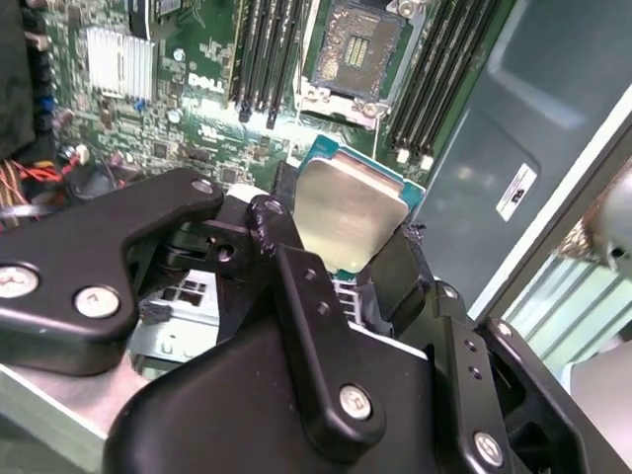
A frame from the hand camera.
Would you say the cpu seen at x=346, y=212 lies more than 300 mm from where the camera is?
No.
Give me the direct distance from pixel x=140, y=430 to the cpu seen at x=346, y=212. Roughly is fine.
102 mm.
Distance of pixel x=428, y=63 from the lens? Roughly is fine.
277 mm.
I'd like the distance from the camera to pixel x=552, y=434. Roughly is fine.
93 mm.
I'd like the distance from the camera to pixel x=140, y=430. Roughly is fine.
51 mm.
Estimate depth: pixel x=486, y=41. Roughly is fine.
268 mm.
please estimate depth for pixel x=560, y=326
Roughly is fine.
464 mm.
